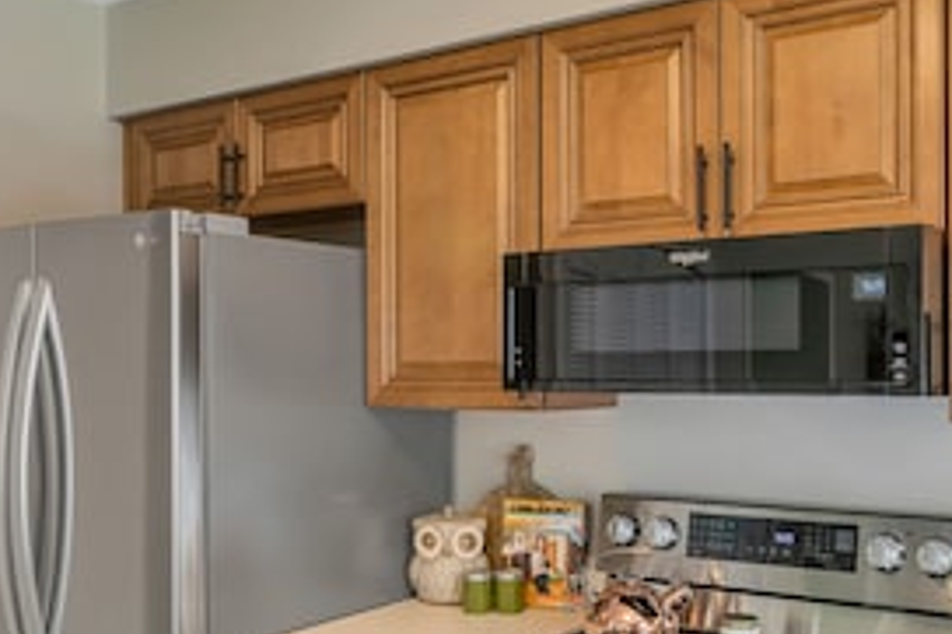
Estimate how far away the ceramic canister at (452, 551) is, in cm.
241.4
